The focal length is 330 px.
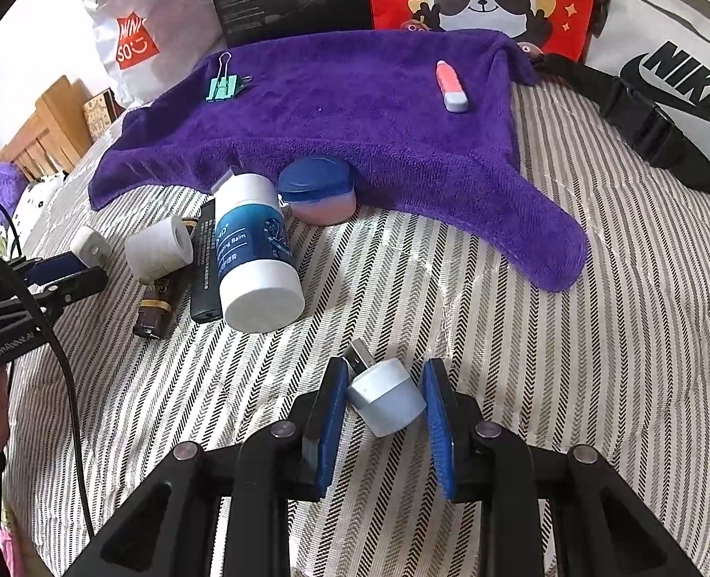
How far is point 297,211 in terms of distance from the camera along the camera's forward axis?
16.0 cm

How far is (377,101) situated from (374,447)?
0.769ft

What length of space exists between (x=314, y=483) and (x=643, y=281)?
0.18 meters

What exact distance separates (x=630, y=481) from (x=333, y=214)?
19.1 centimetres

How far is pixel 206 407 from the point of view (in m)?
0.13

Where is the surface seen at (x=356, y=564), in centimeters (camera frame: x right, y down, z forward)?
(-0.3, 10.5, 9.0)

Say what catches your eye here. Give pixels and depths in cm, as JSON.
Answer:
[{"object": "small white plug", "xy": [387, 397], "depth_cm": 10.3}]

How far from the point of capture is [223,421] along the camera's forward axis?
12.8cm

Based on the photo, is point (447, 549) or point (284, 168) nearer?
point (447, 549)

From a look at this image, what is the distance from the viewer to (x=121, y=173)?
21.9 centimetres

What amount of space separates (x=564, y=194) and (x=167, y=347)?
242 millimetres

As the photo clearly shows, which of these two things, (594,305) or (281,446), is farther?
(594,305)

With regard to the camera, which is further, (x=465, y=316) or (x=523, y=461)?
(x=465, y=316)

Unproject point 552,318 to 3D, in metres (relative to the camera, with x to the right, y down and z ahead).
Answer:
(0.088, 0.014, 0.125)

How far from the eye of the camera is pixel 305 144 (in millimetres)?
152

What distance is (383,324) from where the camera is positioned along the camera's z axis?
0.14 metres

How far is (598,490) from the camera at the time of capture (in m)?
0.04

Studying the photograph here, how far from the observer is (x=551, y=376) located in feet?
0.37
